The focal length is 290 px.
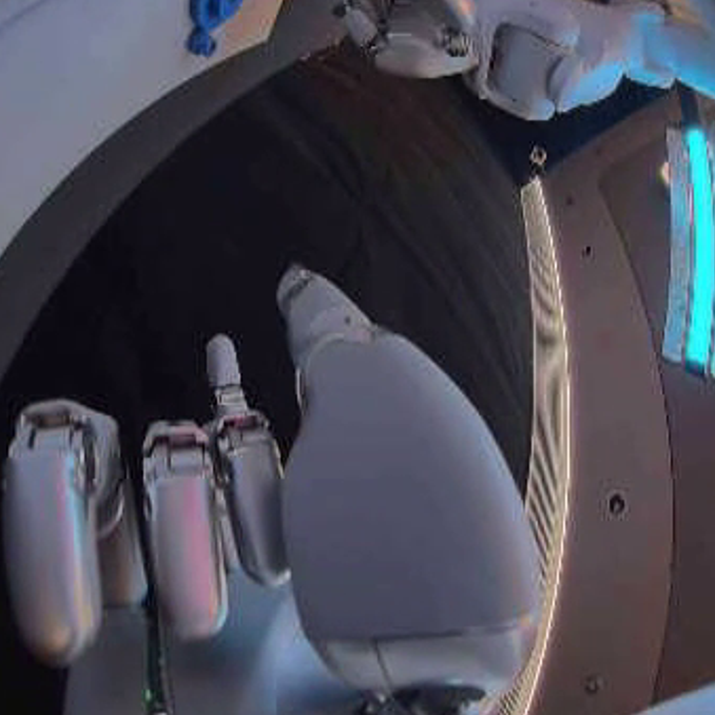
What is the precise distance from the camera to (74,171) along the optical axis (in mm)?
124

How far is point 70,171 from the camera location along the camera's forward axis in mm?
119

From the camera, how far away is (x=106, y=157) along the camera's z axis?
0.153 metres

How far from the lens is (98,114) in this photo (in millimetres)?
118

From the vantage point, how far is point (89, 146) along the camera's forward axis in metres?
0.126

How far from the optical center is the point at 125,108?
0.463 feet
